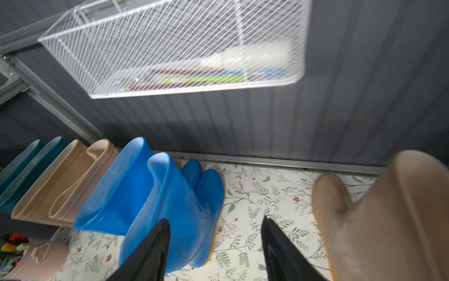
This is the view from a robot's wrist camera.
Question: Please state the horizontal and vertical adjustment that aligns the gripper's axis with the wall-side beige boot at (385, 234). Use mm. Use signs: + is right and down.
Answer: [189, 82]

Question: fingertips to the bright blue rain boot at (175, 195) under 90 millimetres?
Answer: no

Question: Ignoring left-right and up-down, how far ahead of the fingers along the gripper's axis is the wall-side beige boot at (385, 234)? Use mm.
Answer: 52

